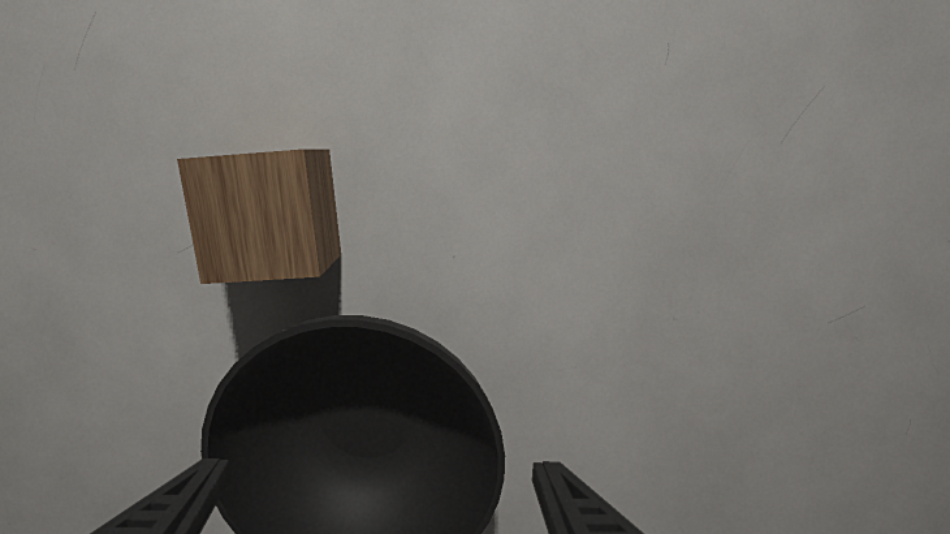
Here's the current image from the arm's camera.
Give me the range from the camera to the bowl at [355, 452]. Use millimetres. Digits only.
289

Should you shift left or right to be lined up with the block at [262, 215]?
left

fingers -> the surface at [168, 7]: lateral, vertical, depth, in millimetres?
98 to the left, 134 up, 141 forward

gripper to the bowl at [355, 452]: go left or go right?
left

